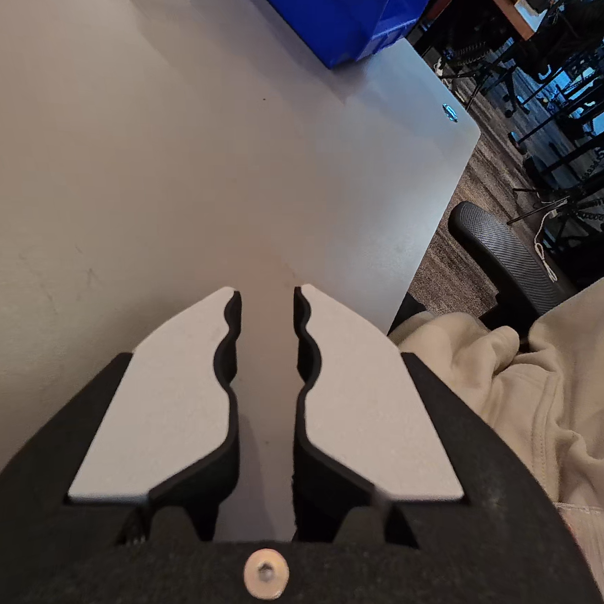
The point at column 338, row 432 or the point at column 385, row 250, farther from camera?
The point at column 385, row 250

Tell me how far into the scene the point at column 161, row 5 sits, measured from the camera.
0.293m

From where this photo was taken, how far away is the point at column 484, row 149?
3.012m

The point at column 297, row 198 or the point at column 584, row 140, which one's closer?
The point at column 297, row 198

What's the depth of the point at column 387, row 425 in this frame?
0.075m

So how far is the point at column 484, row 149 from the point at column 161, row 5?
3.231m

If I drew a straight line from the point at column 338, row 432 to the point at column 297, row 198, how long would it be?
0.240m

